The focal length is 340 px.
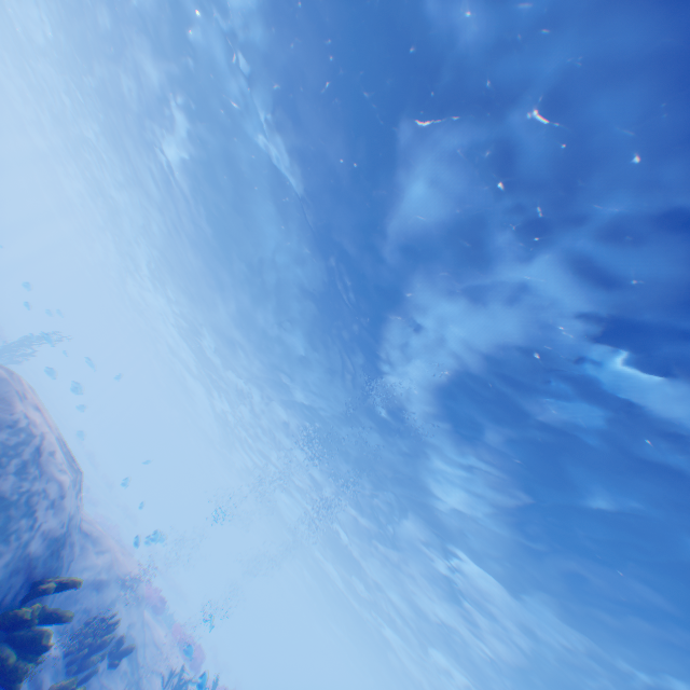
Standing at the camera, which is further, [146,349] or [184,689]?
[146,349]

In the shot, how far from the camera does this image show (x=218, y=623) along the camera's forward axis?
6381cm

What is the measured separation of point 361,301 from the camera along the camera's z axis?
13328 mm

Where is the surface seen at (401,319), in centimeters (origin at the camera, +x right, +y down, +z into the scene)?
(201, -90, 1223)

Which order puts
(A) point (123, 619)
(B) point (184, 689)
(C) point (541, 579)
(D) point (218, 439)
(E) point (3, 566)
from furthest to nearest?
(D) point (218, 439), (C) point (541, 579), (B) point (184, 689), (A) point (123, 619), (E) point (3, 566)

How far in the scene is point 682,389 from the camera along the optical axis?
7242 millimetres

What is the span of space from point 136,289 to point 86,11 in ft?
95.9

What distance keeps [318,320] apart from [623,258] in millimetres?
11490

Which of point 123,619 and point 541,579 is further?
point 541,579

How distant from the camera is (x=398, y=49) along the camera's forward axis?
27.0ft

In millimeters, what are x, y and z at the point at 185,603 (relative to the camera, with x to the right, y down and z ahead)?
(-18250, 29633, 39594)

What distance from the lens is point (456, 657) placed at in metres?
22.7

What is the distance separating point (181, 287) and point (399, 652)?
3858 cm

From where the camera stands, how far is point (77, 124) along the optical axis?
29422mm

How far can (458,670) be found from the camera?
23.5m

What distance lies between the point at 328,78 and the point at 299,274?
7.38 m

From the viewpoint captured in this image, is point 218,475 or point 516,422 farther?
point 218,475

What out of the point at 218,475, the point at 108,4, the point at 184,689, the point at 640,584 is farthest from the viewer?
the point at 218,475

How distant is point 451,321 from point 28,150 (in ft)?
244

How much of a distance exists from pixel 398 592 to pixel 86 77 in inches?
1639

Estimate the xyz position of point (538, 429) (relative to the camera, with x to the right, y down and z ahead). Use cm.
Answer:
(574, 251, 1023)

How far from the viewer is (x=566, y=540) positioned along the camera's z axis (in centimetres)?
1140

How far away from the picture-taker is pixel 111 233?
38750 millimetres
